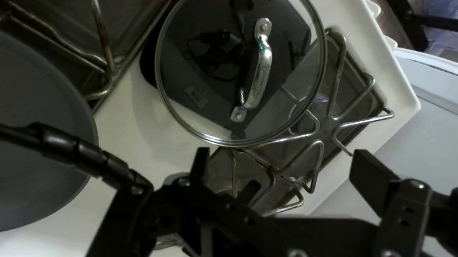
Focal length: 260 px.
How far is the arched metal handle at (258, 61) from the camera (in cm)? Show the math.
Physical span ~ 13.2 cm
Edges: (243, 120), (269, 21)
Span in pixels = sqrt((269 - 243)**2 + (120 - 21)**2) = 102 px
Distance from the camera = focal length * physical span / span in pixels = 260 * 13.2 / 102 = 33.6 cm
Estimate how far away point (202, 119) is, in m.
0.360
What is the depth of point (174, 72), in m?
0.304
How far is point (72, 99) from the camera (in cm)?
22.6
